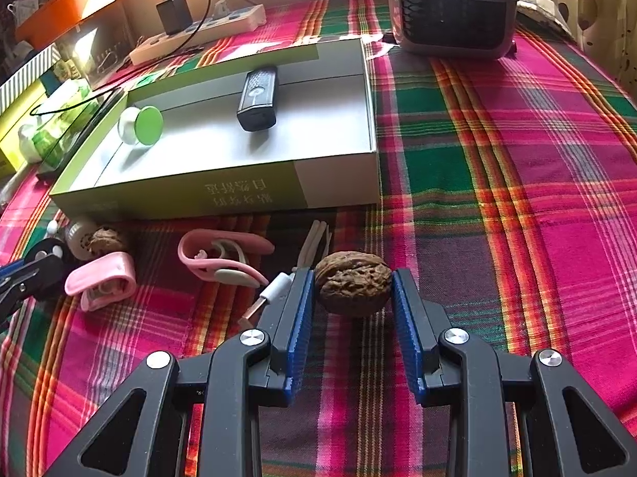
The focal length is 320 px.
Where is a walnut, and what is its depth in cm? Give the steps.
Position in the image: (353, 282)
Edges: (316, 284), (390, 284)
Size in the image = 390 - 316 = 74 px
Physical size ~ 2.8 cm
Distance from the camera = focal length * physical size / size in the image = 320 * 2.8 / 74 = 12.1 cm
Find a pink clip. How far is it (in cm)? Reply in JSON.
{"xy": [105, 280], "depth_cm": 12.7}
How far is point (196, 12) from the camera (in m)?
0.51
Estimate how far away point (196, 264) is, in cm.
13.3
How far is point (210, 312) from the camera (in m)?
0.14
